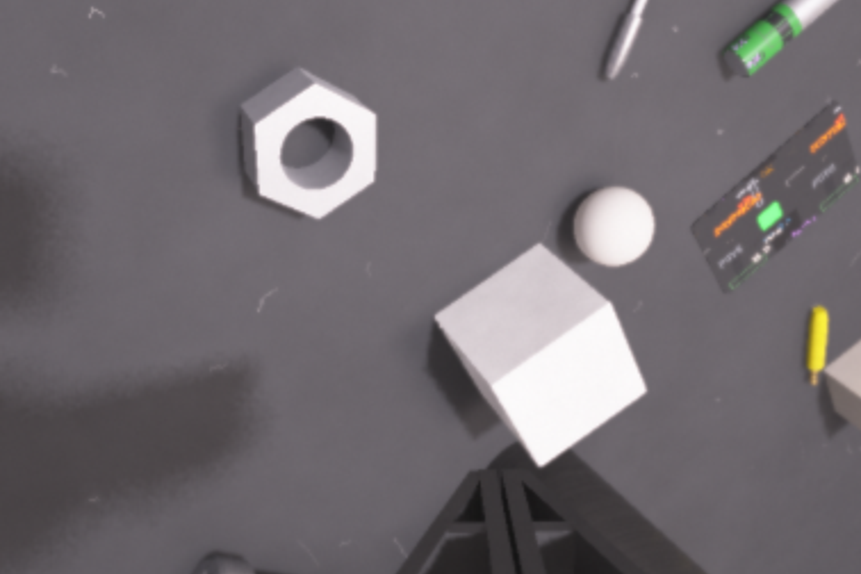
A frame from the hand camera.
### What left/right and up/down correction puts the plug @ <629, 28> dead ahead of the jaws?
Move 0.059 m to the right and 0.096 m up.

### What offset, measured in the gripper's frame, separates the fingertips from the battery?
It needs 0.123 m to the right, 0.101 m up and 0.205 m forward.

### To point the jaws dead-on at the ball @ <613, 226>, how much should they move horizontally and vertically in the tool frame?
Just 0.057 m to the right and 0.024 m up.

### How far should you strafe to line up with the nut?
Around 0.047 m to the left.

### If I want the fingers aimed exactly at the card, how do I shift them without going forward?
It needs 0.148 m to the right and 0.027 m up.

